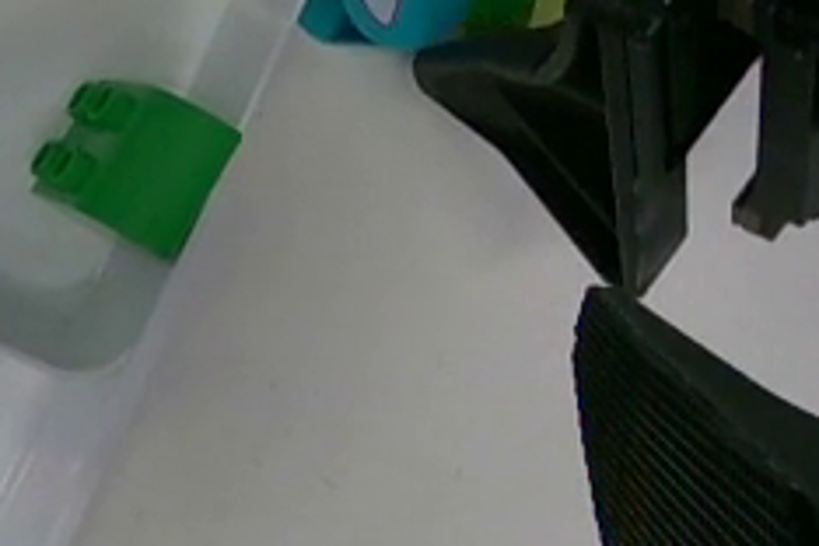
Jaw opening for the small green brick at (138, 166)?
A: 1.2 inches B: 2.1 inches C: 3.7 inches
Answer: A: 1.2 inches
